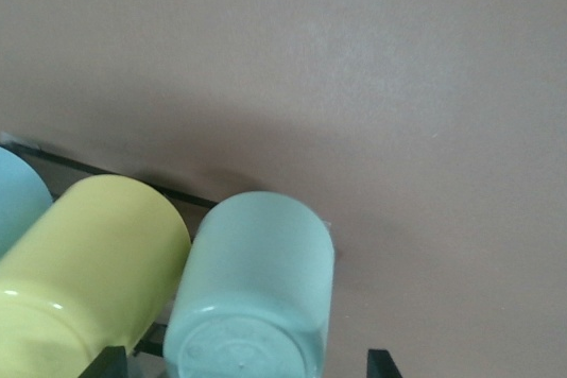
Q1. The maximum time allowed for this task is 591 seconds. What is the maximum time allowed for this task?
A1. 591 seconds

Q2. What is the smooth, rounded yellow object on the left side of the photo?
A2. A yellow cup

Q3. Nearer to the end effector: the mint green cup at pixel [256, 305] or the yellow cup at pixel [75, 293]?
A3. The mint green cup

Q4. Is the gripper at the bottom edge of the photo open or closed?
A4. The gripper is open.

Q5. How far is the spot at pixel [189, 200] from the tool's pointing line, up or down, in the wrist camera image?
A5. Up by 5 cm

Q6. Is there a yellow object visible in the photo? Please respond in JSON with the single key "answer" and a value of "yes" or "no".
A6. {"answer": "yes"}

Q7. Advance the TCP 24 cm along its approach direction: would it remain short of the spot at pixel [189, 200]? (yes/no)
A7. No

